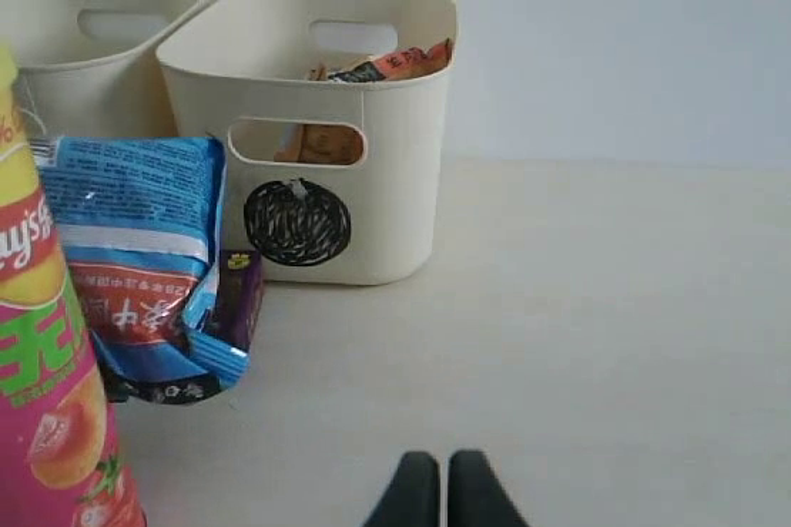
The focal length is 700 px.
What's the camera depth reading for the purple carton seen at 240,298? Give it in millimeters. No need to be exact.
411 millimetres.
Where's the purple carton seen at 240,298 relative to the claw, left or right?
Left.
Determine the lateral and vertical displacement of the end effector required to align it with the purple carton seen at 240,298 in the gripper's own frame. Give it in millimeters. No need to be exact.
Left by 121 millimetres; down by 64 millimetres.
